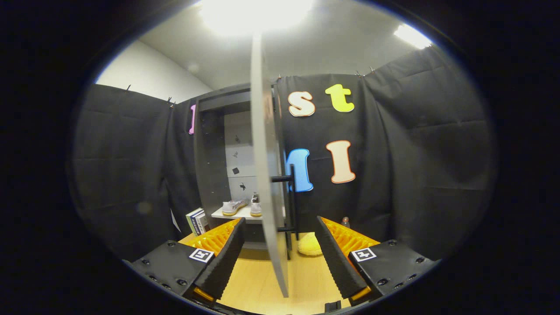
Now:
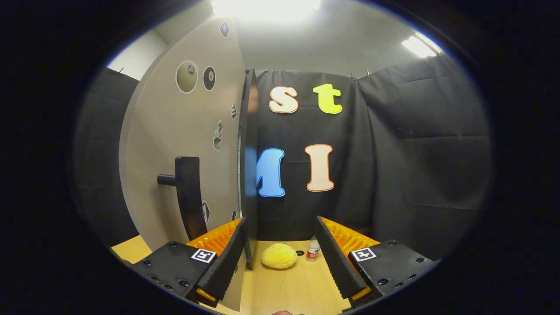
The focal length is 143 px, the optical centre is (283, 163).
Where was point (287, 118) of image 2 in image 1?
[307, 121]
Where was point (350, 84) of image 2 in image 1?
[357, 82]
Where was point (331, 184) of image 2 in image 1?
[353, 175]
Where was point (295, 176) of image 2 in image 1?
[320, 172]
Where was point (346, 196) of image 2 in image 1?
[367, 185]
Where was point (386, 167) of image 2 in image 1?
[398, 157]
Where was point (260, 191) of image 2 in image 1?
[292, 188]
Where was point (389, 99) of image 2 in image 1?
[394, 93]
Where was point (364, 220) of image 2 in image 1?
[385, 207]
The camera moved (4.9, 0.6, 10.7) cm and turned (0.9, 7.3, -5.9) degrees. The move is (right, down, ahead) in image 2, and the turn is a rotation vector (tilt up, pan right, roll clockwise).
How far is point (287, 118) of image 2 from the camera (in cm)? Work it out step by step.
Match in image 1: (307, 121)
Lens distortion: too large to triangulate
Estimated depth: about 80.0 cm
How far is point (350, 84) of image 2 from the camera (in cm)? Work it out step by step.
Match in image 1: (357, 82)
Lens distortion: too large to triangulate
Estimated depth: about 81.5 cm
